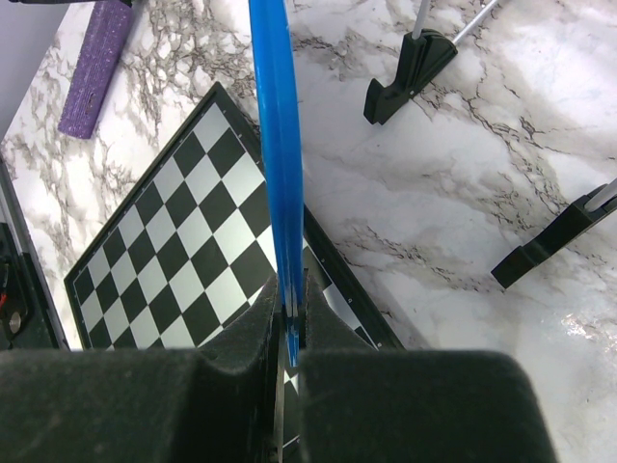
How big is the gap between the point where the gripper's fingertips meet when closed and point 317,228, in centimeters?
13.9

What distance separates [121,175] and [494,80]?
0.417 metres

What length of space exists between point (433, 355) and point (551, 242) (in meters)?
0.208

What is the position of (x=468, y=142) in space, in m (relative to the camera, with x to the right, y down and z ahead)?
(0.106, -0.062, 0.255)

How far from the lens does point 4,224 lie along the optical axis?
61.1 cm

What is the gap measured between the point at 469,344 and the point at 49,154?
0.635 metres

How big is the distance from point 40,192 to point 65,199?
0.083 meters

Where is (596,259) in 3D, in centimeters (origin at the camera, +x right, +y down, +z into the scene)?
(16.1, 1.5, 21.1)

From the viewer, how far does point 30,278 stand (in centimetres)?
53.9

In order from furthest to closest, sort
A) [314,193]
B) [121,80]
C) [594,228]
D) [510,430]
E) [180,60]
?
[121,80], [180,60], [314,193], [594,228], [510,430]

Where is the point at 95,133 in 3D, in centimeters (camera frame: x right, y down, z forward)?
(-29.3, -13.6, 51.1)

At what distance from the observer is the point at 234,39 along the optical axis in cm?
38.9

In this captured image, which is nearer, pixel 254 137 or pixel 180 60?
pixel 254 137

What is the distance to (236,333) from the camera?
3.48 inches

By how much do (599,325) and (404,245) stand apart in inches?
4.72

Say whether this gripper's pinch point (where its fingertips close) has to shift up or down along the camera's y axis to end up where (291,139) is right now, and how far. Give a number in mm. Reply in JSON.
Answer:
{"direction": "up", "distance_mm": 38}

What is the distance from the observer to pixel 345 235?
0.965ft

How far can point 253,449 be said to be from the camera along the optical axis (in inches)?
2.53

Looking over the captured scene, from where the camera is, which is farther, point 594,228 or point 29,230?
point 29,230

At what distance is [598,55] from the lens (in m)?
0.223

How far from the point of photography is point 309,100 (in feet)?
1.078

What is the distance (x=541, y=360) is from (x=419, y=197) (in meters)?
0.125

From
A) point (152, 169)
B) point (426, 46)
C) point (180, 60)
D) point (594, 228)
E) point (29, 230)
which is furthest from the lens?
point (29, 230)

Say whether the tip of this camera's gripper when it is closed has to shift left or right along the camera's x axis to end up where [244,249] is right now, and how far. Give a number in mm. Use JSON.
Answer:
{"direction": "left", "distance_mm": 50}

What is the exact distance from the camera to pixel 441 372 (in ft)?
0.106

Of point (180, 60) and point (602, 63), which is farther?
point (180, 60)

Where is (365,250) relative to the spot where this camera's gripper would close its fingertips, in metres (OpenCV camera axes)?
(0.047, -0.007, 0.135)
